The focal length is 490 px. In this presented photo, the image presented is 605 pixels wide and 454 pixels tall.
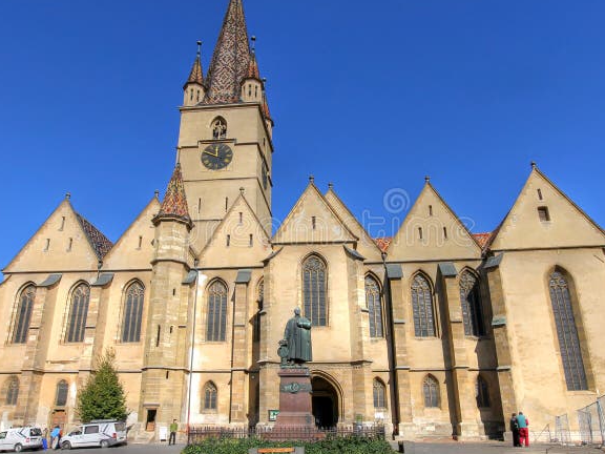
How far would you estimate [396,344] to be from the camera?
2463 cm

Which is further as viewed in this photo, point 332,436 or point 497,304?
point 497,304

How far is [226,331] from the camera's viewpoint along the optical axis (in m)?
27.5

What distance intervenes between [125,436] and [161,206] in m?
12.5

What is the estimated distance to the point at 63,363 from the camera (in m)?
28.1

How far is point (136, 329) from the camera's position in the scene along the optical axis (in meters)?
28.4

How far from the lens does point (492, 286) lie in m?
24.9

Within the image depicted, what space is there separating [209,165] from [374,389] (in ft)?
69.5

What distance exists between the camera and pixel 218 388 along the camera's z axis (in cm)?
2638

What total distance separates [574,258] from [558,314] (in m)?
3.20

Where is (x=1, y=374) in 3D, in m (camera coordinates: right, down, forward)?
(-16.63, 8.16, 28.35)

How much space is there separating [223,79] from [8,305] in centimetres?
2441

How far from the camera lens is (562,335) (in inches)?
944

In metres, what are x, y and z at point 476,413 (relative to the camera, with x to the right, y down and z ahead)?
(8.56, 9.16, 23.80)

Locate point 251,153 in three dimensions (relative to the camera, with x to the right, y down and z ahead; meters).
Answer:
(-3.89, -5.65, 37.99)

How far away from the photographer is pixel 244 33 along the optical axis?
157 ft

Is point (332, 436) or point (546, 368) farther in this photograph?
point (546, 368)

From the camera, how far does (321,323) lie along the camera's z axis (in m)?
24.9

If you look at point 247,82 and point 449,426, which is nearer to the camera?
point 449,426

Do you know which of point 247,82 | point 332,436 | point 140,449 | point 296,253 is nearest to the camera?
point 332,436

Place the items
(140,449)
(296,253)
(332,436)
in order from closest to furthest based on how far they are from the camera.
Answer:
(332,436) < (140,449) < (296,253)

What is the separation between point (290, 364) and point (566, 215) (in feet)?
58.2

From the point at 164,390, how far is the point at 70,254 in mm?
11035
